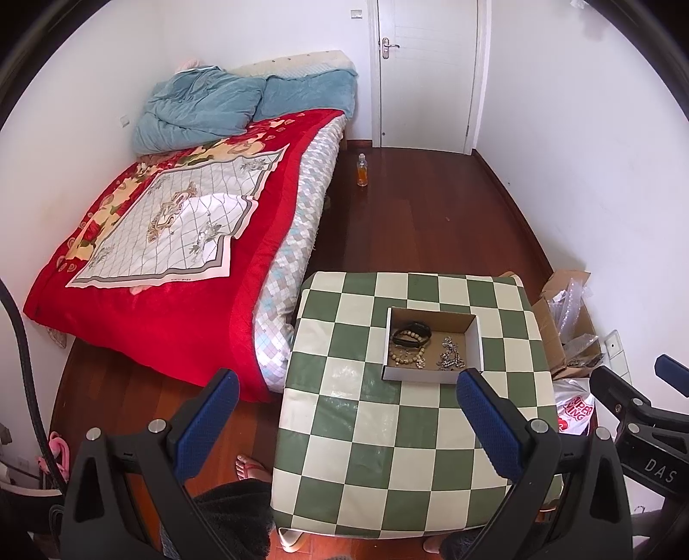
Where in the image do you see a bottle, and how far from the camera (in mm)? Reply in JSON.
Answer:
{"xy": [363, 170], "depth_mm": 1588}

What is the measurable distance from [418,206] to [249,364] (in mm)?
1364

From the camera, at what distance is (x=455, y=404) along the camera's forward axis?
42.8 cm

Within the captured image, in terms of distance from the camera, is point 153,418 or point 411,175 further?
point 411,175

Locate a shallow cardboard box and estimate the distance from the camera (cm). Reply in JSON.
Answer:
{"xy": [432, 376], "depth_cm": 42.9}

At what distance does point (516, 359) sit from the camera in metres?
0.465

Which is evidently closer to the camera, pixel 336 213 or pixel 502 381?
pixel 502 381

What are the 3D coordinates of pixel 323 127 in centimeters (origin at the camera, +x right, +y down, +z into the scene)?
(-12.8, -90.4, 124.3)

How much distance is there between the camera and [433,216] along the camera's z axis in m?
1.447

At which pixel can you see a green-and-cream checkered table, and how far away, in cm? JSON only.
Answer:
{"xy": [388, 435], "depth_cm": 40.6}

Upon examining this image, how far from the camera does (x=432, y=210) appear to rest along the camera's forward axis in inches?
58.39

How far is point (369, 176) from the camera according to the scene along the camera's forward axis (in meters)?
1.757

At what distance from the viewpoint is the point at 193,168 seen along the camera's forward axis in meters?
1.082

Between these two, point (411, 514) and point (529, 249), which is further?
point (529, 249)

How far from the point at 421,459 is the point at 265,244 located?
59.6cm

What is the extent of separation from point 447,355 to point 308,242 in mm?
482

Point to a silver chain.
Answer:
(450,359)

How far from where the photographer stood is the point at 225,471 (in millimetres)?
703

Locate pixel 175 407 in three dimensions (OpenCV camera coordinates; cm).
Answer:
(-68.6, 46.3, 82.5)

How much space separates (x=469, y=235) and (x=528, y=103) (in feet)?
3.209

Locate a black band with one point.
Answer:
(414,328)

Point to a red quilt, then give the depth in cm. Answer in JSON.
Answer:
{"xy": [172, 241], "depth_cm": 70.0}

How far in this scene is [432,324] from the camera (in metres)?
0.504
